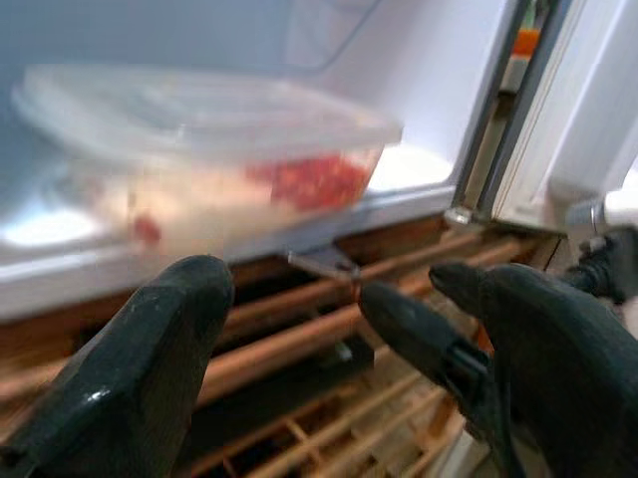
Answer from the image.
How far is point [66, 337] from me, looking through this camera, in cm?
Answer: 20.7 cm.
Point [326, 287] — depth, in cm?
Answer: 27.5 cm.
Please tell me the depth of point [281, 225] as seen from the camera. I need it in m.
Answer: 0.263 m.
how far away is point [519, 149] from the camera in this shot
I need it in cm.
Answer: 35.6 cm.
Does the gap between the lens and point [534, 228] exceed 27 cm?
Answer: Yes.
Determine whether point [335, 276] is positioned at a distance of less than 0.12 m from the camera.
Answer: No.
